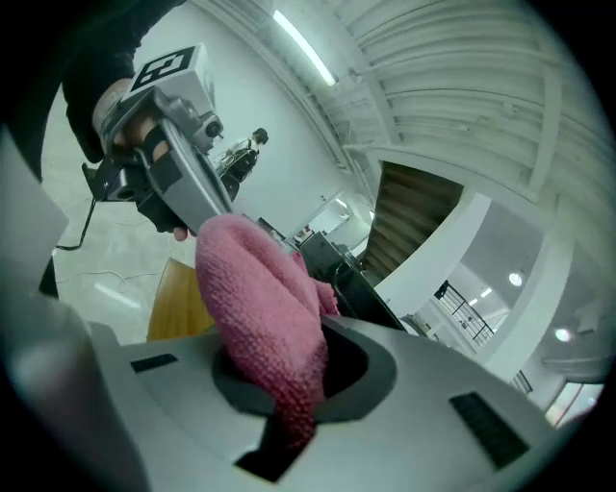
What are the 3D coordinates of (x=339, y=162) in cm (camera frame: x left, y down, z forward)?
(-80.1, -191.6, 316.0)

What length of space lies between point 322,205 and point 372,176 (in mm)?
1494

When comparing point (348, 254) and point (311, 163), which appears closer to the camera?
point (348, 254)

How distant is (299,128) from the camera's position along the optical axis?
101.60 inches

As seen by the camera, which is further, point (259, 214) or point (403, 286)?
point (259, 214)

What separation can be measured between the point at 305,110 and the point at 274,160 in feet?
4.00

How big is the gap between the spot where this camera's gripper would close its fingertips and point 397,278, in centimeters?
128.9

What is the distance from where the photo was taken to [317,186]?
3.50 meters

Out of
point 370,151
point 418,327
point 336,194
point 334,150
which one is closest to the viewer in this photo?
point 418,327

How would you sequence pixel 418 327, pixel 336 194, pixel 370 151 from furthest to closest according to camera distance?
pixel 336 194, pixel 370 151, pixel 418 327

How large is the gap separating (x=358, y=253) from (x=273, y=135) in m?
3.36

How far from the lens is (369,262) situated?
327.3 cm

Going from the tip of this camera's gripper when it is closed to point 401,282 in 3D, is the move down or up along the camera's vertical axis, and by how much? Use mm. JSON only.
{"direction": "down", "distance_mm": 299}

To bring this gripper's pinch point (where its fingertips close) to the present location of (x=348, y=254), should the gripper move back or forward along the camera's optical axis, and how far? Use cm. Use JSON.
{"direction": "forward", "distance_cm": 237.5}

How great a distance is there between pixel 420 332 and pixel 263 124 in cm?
383.3

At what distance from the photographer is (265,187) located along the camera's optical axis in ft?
10.12

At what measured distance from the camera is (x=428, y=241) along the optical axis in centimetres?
106.0

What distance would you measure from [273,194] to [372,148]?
7.320 ft

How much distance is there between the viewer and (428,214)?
174.8 centimetres

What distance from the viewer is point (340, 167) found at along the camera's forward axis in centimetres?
329.6

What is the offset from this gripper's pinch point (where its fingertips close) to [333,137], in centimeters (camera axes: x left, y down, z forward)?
(-56.8, -217.3, 241.8)

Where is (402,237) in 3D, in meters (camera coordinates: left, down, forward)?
(-1.733, -0.098, 2.316)

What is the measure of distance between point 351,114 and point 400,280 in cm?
265.9

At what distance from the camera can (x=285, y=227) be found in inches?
151.89

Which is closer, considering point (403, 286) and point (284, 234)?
point (403, 286)

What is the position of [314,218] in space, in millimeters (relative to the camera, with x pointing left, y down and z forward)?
(-244, -695, 4044)

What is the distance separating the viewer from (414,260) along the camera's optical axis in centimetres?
107.0
